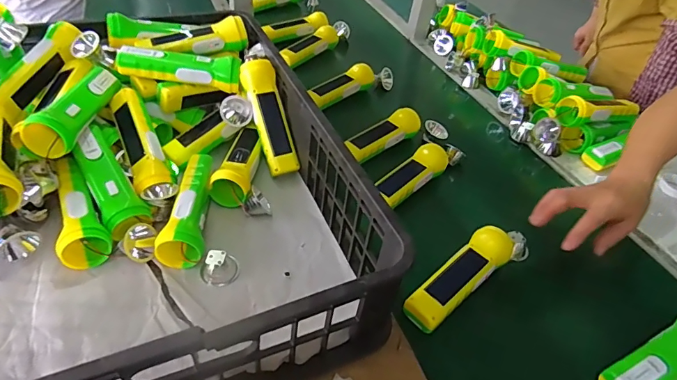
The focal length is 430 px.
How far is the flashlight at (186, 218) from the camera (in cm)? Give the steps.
Edge pixels: (193, 155), (183, 268)
Actual size ~ 14.4 cm
Apparent size = sqrt((193 - 183)**2 + (268 - 155)**2) = 113 px
Depth = focal length * actual size / apparent size = 430 * 14.4 / 113 = 54.8 cm
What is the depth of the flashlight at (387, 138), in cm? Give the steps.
Edge pixels: (352, 154), (418, 114)
Actual size ~ 12.7 cm
Apparent size = sqrt((418 - 352)**2 + (154 - 114)**2) = 77 px
Depth = focal length * actual size / apparent size = 430 * 12.7 / 77 = 70.9 cm
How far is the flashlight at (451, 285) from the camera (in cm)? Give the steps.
Edge pixels: (413, 323), (507, 233)
Actual size ~ 15.8 cm
Apparent size = sqrt((507 - 413)**2 + (323 - 233)**2) = 130 px
Depth = focal length * actual size / apparent size = 430 * 15.8 / 130 = 52.3 cm
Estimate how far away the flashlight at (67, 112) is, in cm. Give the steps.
Edge pixels: (17, 146), (114, 75)
Actual size ~ 15.2 cm
Apparent size = sqrt((114 - 17)**2 + (146 - 75)**2) = 120 px
Depth = focal length * actual size / apparent size = 430 * 15.2 / 120 = 54.5 cm
